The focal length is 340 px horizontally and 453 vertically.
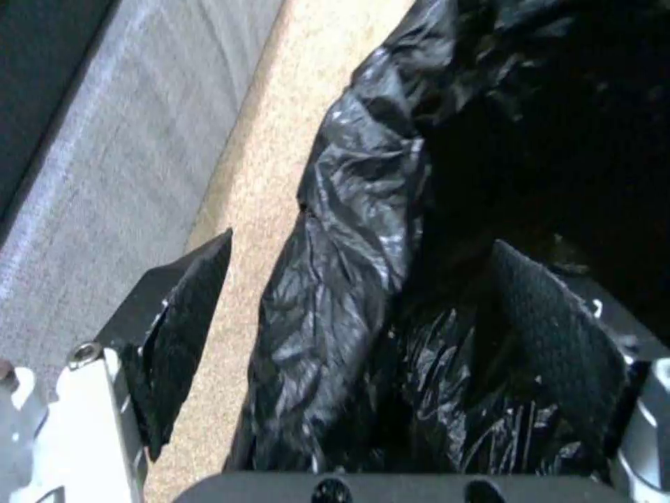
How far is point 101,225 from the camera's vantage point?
0.960 ft

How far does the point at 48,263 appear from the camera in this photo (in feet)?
0.834

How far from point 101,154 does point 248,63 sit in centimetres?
22.7

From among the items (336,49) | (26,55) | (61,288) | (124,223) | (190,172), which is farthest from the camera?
(336,49)

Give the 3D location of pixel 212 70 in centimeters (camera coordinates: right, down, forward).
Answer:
(-13.8, -15.5, 39.0)

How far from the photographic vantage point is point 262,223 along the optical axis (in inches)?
16.17

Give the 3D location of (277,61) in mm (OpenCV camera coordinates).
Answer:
(-78, -200, 479)

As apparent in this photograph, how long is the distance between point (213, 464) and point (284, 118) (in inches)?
12.49

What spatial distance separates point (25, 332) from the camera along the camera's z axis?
0.803 feet

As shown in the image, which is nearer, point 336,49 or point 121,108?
point 121,108

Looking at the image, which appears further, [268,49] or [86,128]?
[268,49]

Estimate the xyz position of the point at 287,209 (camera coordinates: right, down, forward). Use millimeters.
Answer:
(-55, -37, 413)

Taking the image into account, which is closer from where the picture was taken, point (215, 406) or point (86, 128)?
point (86, 128)

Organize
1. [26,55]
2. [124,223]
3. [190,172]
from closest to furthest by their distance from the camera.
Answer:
[26,55] < [124,223] < [190,172]

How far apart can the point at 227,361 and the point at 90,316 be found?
13.1 cm

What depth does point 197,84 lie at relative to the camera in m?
0.372

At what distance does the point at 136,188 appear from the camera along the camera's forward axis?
12.66 inches

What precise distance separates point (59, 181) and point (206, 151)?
0.170 metres

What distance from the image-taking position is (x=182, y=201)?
38.6 centimetres

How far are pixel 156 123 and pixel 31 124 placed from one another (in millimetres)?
108

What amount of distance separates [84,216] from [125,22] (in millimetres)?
125

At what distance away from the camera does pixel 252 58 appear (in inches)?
18.12

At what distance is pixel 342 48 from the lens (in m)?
0.472
